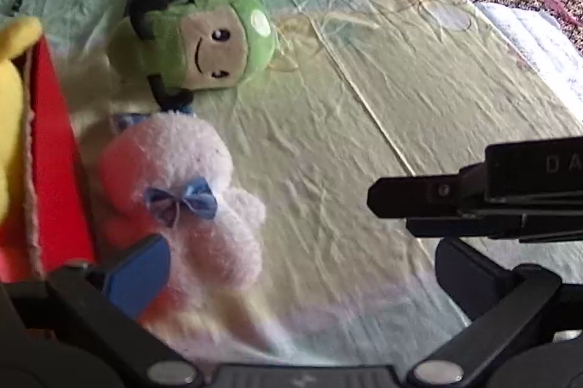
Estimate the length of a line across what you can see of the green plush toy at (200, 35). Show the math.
Actual size ≈ 12.5 cm
Opposite edges: (118, 71), (263, 8)
Apparent size = √((263 − 118)² + (71 − 8)²) = 158 px
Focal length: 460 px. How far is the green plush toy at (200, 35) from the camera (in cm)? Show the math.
Distance = focal length × actual size / apparent size = 460 × 12.5 / 158 = 36.4 cm
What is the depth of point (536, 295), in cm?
8.2
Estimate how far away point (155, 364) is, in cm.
6.1
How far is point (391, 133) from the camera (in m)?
0.373
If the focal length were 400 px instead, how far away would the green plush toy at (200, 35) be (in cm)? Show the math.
Distance = focal length × actual size / apparent size = 400 × 12.5 / 158 = 31.6 cm
